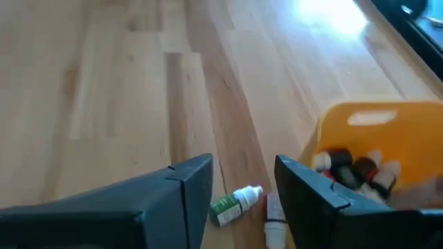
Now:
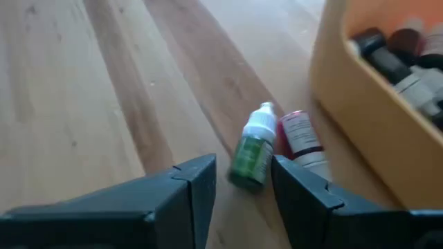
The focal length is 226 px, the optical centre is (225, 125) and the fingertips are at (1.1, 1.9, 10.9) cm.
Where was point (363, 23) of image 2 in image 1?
[342, 145]
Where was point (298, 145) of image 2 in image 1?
[272, 214]
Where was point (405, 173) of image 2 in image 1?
out of view
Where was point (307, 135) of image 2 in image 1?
[279, 211]
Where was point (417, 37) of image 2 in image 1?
[373, 167]
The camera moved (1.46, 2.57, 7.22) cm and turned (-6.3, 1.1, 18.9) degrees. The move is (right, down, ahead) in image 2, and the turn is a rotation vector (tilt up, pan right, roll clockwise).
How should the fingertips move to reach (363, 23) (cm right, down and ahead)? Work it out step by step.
Match in image 1: (342, 145)
Lens distortion: small
Without the rotation = (342, 145) rotated by (6.3, -1.1, -18.9) degrees = (333, 82)
Disparity in y = 82 − 23 = 59 px
Pixels from centre = 82 − 125 = -43 px
Depth = (focal length × move down − pixels from centre × move ahead) ÷ disparity = (226 × 2.57 − (-43) × 7.22) ÷ 59 = (580.82 − (-310.46)) ÷ 59 = 891.28 ÷ 59 = 15.1 cm
Right of the camera ≈ 9.4 cm
Down from the camera ≈ -6.9 cm
Offset = (right, down, depth) − fingertips = (9.4, -6.9, 15.1) − (1.1, 1.9, 10.9) = (8.3, -8.8, 4.2) cm
Between the fingers? no
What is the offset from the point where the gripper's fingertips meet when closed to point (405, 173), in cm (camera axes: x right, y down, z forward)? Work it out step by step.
Match in image 1: out of view, so can't triangulate
Depth ≈ 9.2 cm
Right of the camera ≈ 7.5 cm
Down from the camera ≈ 2.0 cm
Offset = (right, down, depth) − fingertips = (7.5, 2.0, 9.2) − (1.1, 1.9, 10.9) = (6.4, 0.1, -1.7) cm
Between the fingers? no
